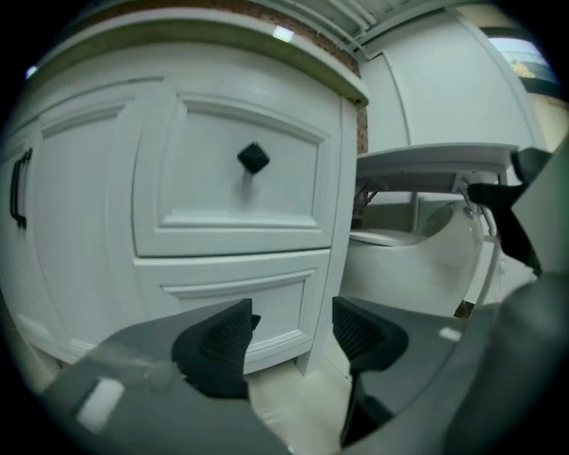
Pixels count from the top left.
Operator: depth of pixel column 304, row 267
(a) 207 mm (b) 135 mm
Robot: a
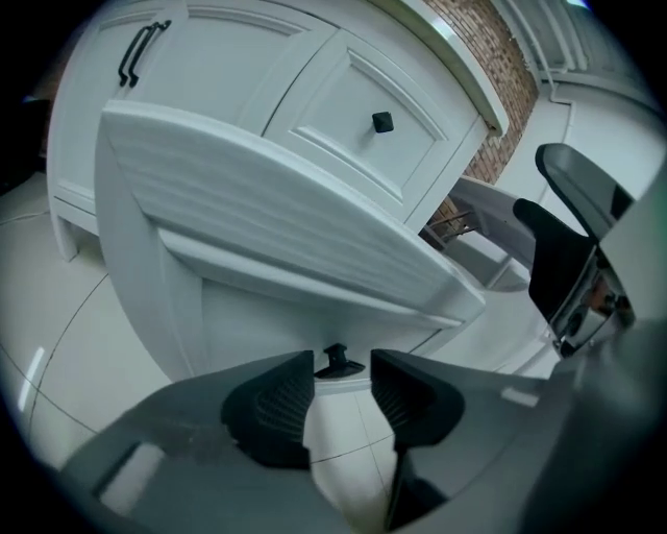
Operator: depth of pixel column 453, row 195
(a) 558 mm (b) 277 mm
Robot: a
